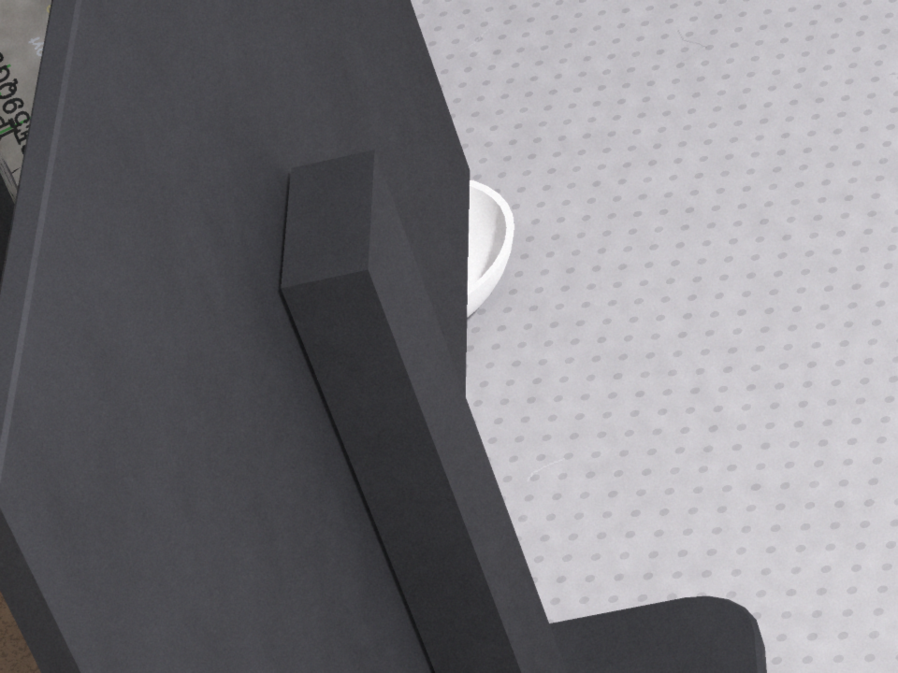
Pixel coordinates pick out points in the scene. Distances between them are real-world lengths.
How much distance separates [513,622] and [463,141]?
1.497ft

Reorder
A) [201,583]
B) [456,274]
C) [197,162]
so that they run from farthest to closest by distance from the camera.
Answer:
[456,274]
[197,162]
[201,583]

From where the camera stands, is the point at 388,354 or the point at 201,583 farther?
the point at 388,354

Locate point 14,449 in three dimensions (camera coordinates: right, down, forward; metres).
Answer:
(-0.089, 0.023, 0.731)

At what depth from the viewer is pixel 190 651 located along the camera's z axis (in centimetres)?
82.7

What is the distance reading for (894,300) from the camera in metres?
1.346

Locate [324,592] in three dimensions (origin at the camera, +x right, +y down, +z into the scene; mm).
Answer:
(-34, 69, 965)

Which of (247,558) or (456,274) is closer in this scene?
(247,558)

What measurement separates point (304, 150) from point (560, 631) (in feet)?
0.858

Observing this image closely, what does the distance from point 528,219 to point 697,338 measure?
4.64 inches

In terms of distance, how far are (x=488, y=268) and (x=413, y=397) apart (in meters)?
0.413

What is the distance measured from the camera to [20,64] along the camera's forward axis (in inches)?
53.89

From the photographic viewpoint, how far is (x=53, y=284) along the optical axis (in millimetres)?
781

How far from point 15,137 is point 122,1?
0.506 metres

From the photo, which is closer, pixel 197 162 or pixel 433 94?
pixel 197 162

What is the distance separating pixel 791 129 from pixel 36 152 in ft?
2.242

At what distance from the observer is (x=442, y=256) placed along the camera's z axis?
1.233 metres

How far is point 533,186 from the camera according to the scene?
1464 millimetres

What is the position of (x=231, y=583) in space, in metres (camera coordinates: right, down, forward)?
(-0.053, 0.060, 0.874)

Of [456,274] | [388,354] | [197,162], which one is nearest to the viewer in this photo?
[197,162]

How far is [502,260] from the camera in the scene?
4.546 ft

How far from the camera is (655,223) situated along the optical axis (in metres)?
1.423

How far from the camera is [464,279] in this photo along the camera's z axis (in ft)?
4.148
